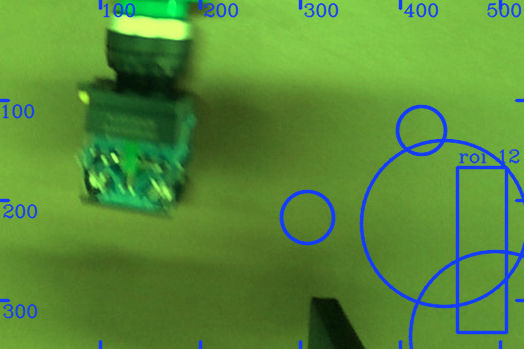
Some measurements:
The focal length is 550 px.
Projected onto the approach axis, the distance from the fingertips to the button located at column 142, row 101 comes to 2.5 cm.
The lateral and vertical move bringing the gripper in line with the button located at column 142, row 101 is 0.4 cm left and 6.1 cm up.
